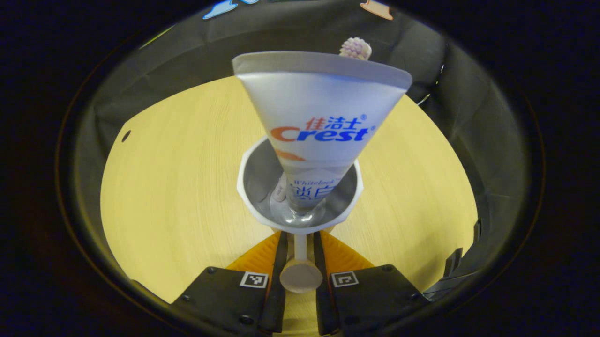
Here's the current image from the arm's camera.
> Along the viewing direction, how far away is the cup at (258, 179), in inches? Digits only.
4.5
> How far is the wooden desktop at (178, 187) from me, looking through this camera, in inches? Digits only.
7.6
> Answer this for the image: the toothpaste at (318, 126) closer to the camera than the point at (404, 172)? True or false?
True
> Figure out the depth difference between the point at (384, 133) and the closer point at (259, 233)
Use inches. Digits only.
3.8
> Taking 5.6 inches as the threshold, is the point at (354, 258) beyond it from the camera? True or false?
False
